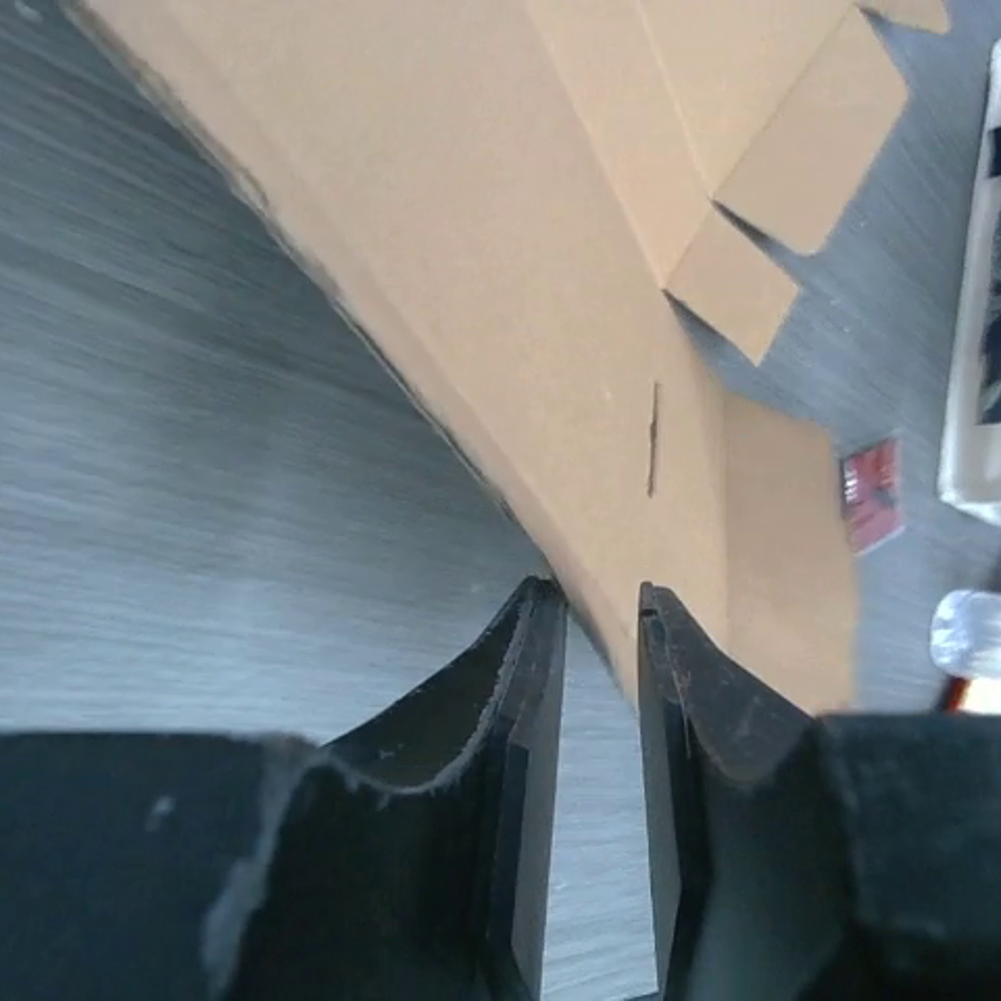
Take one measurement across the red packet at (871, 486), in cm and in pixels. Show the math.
Real size ≈ 6.2 cm
Opposite edges: (869, 448), (876, 544)
Size in the image = √((876 - 869)² + (544 - 448)²) = 96 px
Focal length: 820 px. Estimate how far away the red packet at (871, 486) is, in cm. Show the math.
Distance = focal length · real size / size in the image = 820 · 6.2 / 96 = 53.0 cm
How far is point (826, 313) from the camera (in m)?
0.460
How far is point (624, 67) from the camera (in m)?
0.334
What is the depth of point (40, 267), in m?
0.203
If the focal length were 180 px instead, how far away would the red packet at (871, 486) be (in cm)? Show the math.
Distance = focal length · real size / size in the image = 180 · 6.2 / 96 = 11.6 cm
